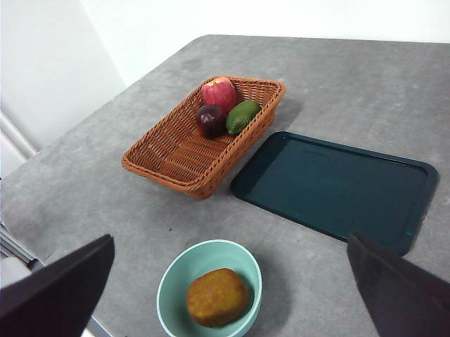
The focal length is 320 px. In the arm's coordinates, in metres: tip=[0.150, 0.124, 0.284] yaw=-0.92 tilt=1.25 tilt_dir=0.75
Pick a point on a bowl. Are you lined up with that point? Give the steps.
Bowl: pixel (176, 281)
Going straight down, the gripper lands: below the picture
Gap right in the picture ≈ -0.132 m
Gap up in the picture ≈ 0.123 m
Picture right, in the arm's axes = (cos(yaw), sin(yaw)) = (cos(-0.92), sin(-0.92)) = (0.606, -0.796)
Picture up, in the arm's axes = (-sin(yaw), cos(yaw)) = (0.796, 0.606)
Move = gap right × picture right + gap up × picture up = -0.132 × (0.606, -0.796) + 0.123 × (0.796, 0.606) = (0.018, 0.180) m
Target = tip + move = (0.150, 0.124) + (0.018, 0.180) = (0.168, 0.304) m
Distance to move = √(0.018² + 0.180²) = 0.181 m
Lined up (within 0.02 m)? 0.181 ≥ 0.02, so no
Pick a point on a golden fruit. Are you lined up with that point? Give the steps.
Golden fruit: pixel (219, 297)
Going straight down, the gripper lands: below the picture
Gap right in the picture ≈ -0.079 m
Gap up in the picture ≈ 0.097 m
Picture right, in the arm's axes = (cos(yaw), sin(yaw)) = (cos(-0.92), sin(-0.92)) = (0.606, -0.796)
Picture up, in the arm's axes = (-sin(yaw), cos(yaw)) = (0.796, 0.606)
Move = gap right × picture right + gap up × picture up = -0.079 × (0.606, -0.796) + 0.097 × (0.796, 0.606) = (0.029, 0.122) m
Target = tip + move = (0.150, 0.124) + (0.029, 0.122) = (0.179, 0.246) m
Distance to move = √(0.029² + 0.122²) = 0.125 m
Lined up (within 0.02 m)? 0.125 ≥ 0.02, so no
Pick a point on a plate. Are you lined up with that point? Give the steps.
Plate: pixel (337, 190)
Going straight down, the gripper lands: below the picture
Gap right in the picture ≈ 0.083 m
Gap up in the picture ≈ 0.252 m
Picture right, in the arm's axes = (cos(yaw), sin(yaw)) = (cos(-0.92), sin(-0.92)) = (0.606, -0.796)
Picture up, in the arm's axes = (-sin(yaw), cos(yaw)) = (0.796, 0.606)
Move = gap right × picture right + gap up × picture up = 0.083 × (0.606, -0.796) + 0.252 × (0.796, 0.606) = (0.251, 0.087) m
Target = tip + move = (0.150, 0.124) + (0.251, 0.087) = (0.401, 0.211) m
Distance to move = √(0.251² + 0.087²) = 0.266 m
Lined up (within 0.02 m)? 0.266 ≥ 0.02, so no
